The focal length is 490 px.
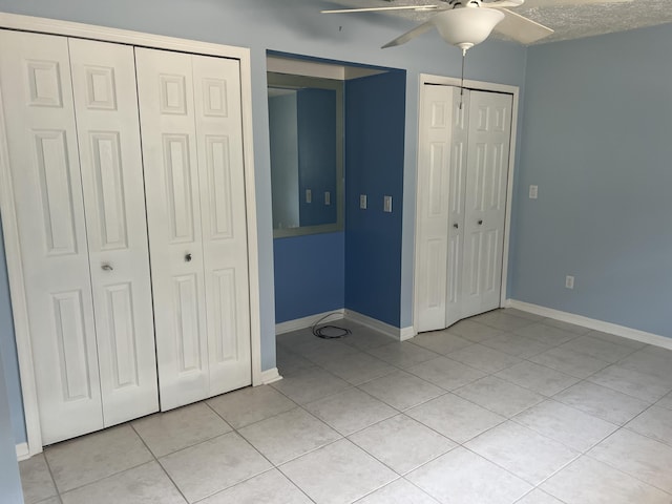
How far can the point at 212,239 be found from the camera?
283 cm

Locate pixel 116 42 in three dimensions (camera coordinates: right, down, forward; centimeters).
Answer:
(-107, -102, 238)

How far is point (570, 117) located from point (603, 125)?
0.29 meters

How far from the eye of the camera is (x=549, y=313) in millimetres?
4453

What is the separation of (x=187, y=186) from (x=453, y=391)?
2.03 metres

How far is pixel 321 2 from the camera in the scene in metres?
3.02

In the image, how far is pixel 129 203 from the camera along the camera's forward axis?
8.27 ft

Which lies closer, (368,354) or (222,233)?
(222,233)

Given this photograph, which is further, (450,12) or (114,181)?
(114,181)

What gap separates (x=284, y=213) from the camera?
156 inches

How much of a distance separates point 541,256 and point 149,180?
3.45m

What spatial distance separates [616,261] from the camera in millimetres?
3939

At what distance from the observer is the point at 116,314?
8.43 feet

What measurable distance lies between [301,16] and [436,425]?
2.52 m

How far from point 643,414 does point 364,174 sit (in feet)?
8.31

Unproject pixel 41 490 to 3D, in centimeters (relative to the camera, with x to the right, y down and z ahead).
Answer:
(-130, 106, 216)

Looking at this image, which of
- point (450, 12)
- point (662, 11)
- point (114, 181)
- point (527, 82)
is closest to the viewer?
point (450, 12)

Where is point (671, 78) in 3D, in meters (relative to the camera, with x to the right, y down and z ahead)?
(2.41, -1.25, 3.50)

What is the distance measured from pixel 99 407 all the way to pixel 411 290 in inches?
92.6

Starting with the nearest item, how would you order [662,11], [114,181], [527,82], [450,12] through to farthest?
[450,12] → [114,181] → [662,11] → [527,82]

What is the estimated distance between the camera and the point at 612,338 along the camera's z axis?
3941mm

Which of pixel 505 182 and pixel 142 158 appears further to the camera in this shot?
pixel 505 182

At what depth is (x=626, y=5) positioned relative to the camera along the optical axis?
9.97 feet
